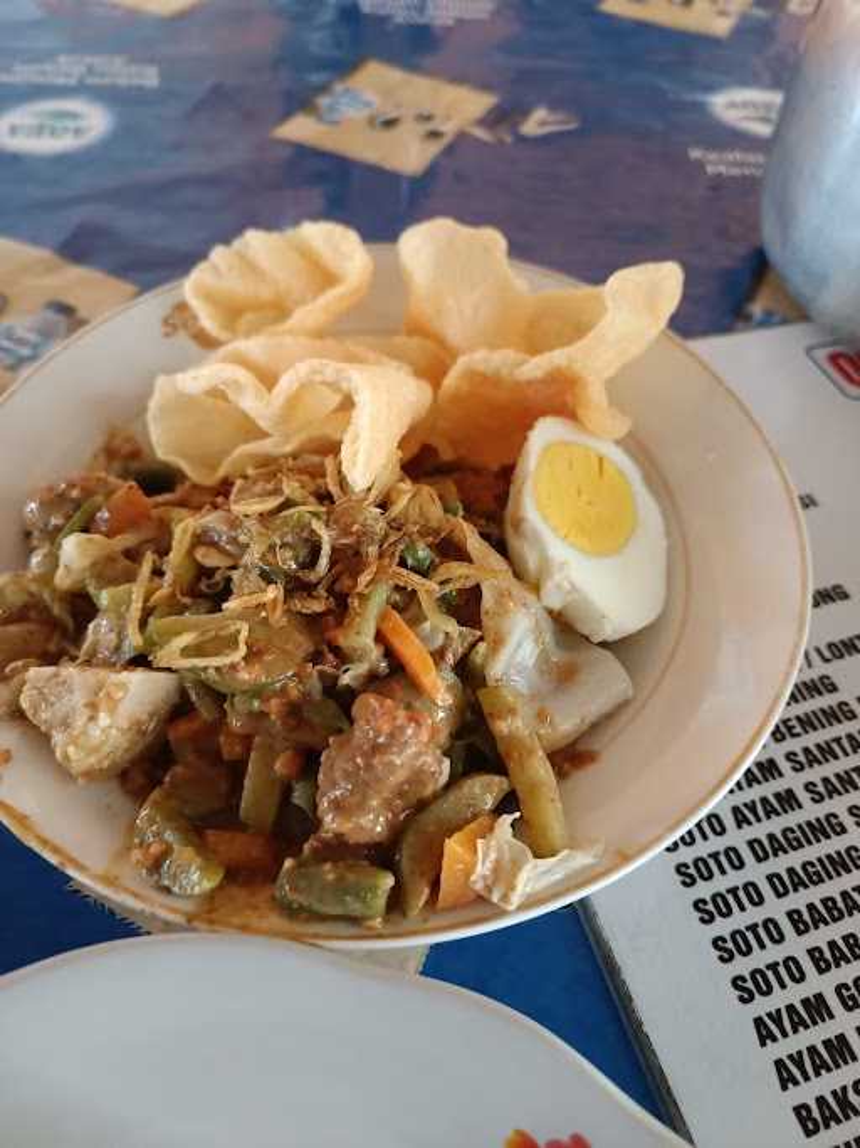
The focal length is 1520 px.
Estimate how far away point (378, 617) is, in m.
0.359
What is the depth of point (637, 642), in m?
0.391
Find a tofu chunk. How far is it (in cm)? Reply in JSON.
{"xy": [98, 713], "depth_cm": 34.5}
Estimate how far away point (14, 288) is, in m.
0.497
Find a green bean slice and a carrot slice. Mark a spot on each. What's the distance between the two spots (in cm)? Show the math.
Green bean slice: at (439, 829), depth ≈ 34.1 cm
Carrot slice: at (410, 654), depth ≈ 35.4 cm
Difference in the image plane ≈ 3.9 cm
Depth difference = 35.4 - 34.1 = 1.3 cm
Straight-line distance = √(difference in the image plane² + depth difference²) = √(3.9² + 1.3²) = 4.1 cm
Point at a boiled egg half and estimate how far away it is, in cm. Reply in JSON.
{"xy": [587, 531], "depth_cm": 38.7}
